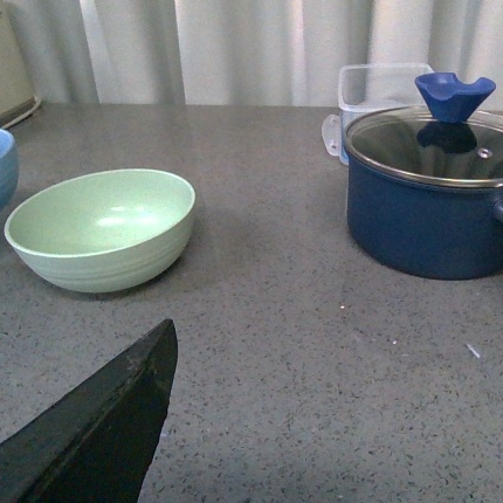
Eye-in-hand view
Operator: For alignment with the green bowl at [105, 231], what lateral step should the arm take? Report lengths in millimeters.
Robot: left by 198
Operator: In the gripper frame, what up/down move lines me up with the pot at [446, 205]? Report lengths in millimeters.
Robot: down by 81
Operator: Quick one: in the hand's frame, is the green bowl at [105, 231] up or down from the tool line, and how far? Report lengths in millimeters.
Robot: down by 137
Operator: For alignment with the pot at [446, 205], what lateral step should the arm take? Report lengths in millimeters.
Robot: right by 79
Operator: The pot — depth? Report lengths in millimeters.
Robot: 328
